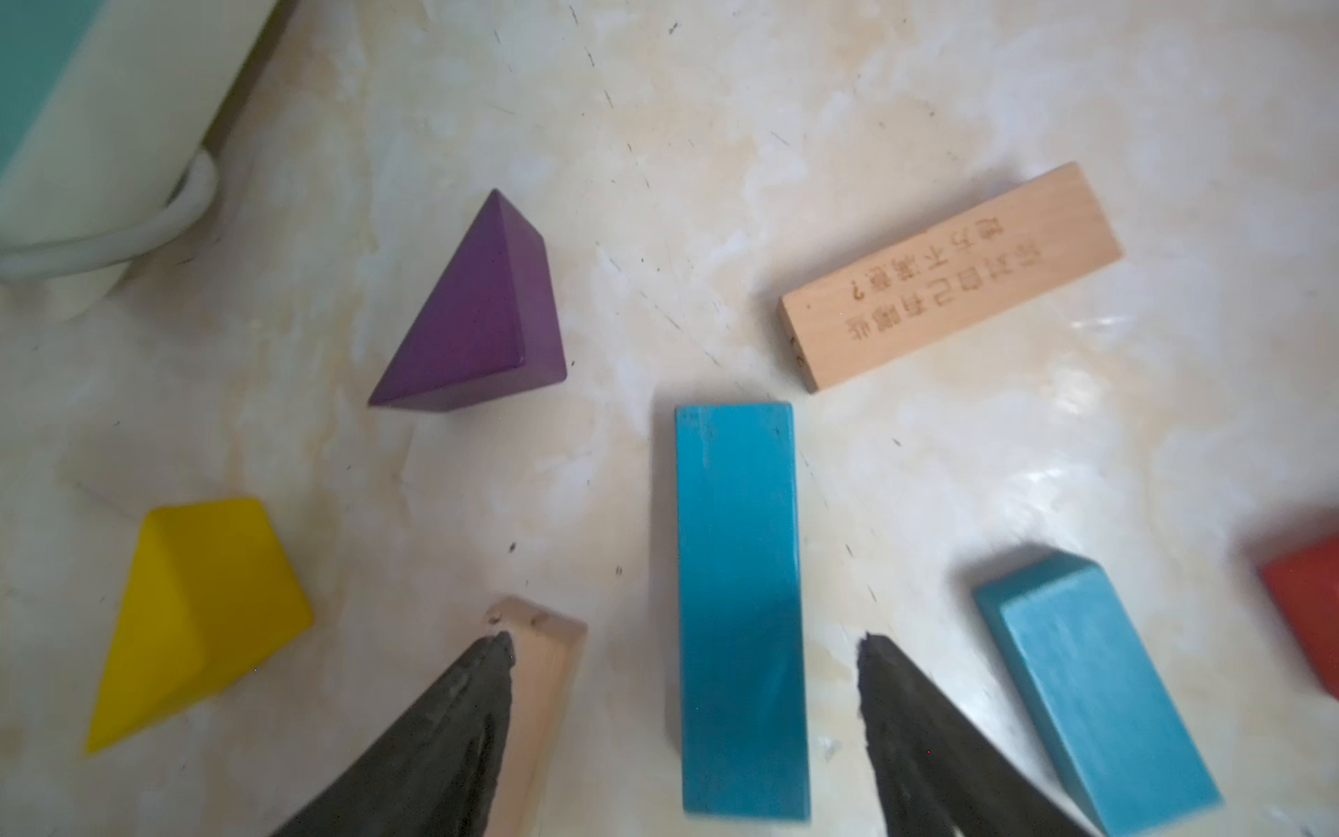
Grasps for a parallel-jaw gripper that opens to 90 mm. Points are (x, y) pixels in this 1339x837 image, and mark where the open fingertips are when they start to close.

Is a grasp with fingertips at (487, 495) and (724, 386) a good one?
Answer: No

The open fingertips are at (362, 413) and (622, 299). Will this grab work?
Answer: Yes

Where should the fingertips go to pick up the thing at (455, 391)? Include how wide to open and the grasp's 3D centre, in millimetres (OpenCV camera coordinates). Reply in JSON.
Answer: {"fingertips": [[450, 453], [566, 220]], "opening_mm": 68, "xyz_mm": [-45, -17, 128]}

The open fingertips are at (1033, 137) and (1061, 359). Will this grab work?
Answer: Yes

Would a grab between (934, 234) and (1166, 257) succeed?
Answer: No

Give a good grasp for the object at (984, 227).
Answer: [[889, 206], [971, 381]]

